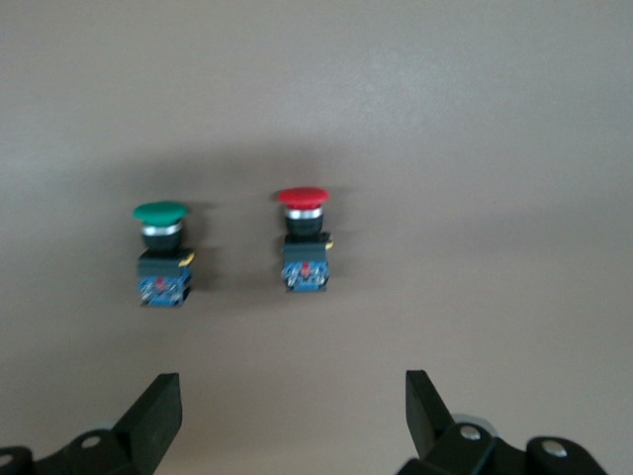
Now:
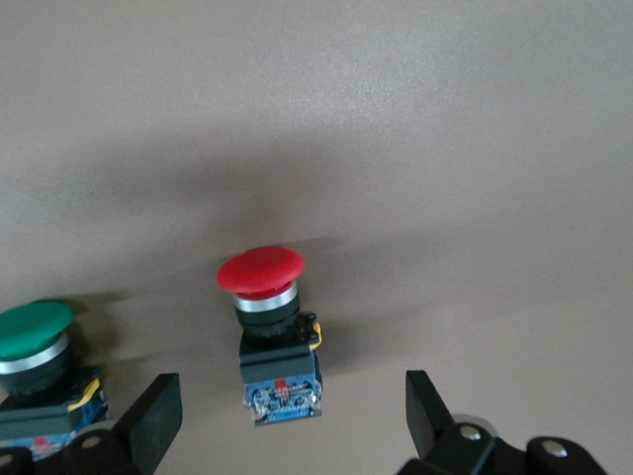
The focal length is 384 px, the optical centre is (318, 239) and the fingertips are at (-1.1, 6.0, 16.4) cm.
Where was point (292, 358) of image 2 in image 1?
[314, 250]
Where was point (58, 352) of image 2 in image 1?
[177, 230]
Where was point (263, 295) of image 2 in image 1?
[302, 208]
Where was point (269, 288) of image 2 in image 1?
[307, 204]
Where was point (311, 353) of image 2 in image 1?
[325, 250]
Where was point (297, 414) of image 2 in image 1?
[311, 288]
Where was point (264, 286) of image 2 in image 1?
[304, 202]
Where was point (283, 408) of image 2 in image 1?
[304, 282]
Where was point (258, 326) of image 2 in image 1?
[297, 228]
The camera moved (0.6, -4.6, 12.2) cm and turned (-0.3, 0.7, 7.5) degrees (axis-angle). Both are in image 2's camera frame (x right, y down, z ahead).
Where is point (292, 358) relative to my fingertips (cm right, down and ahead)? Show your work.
Match in image 1: (314, 250)
Lens distortion: small
With the camera's turn undone = (314, 250) rotated by (0.3, -0.7, -7.5) degrees = (311, 249)
Disparity in y = 249 - 358 = -109 px
Pixels from centre = 249 - 239 = 10 px
Depth = (focal length × move down - pixels from centre × move ahead) / disparity = (384 × (-4.6) - 10 × 12.2) / (-109) = (-1766.4 - 122) / (-109) = -1888.4 / (-109) = 17.3 cm
Right of the camera = (x - centre x) × depth / focal length = (292 - 318) × 17.3 / 384 = -1.2 cm
Down from the camera = (y - centre y) × depth / focal length = (358 - 239) × 17.3 / 384 = 5.4 cm
From the fingertips = (right, down, depth) - fingertips = (-1.2, 5.4, 17.3) - (-1.1, 6.0, 16.4) = (-0.1, -0.6, 0.9) cm
Is that point where the fingertips would close? maybe
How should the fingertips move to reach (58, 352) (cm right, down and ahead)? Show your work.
Match in image 1: (177, 230)
Lens distortion: small
With the camera's turn undone = (177, 230) rotated by (0.3, -0.7, -7.5) degrees = (172, 247)
Disparity in x = 172 - 58 = 114 px
Pixels from centre = 172 - 318 = -146 px
Depth = (focal length × move right - pixels from centre × move ahead) / disparity = (384 × 0.6 - (-146) × 12.2) / 114 = (230.4 - (-1781.2)) / 114 = 2011.6 / 114 = 17.6 cm
Right of the camera ≈ -12.1 cm
Down from the camera ≈ 5.3 cm
From the fingertips = (right, down, depth) - fingertips = (-12.1, 5.3, 17.6) - (-1.1, 6.0, 16.4) = (-11.0, -0.7, 1.2) cm
Is that point where the fingertips would close? no
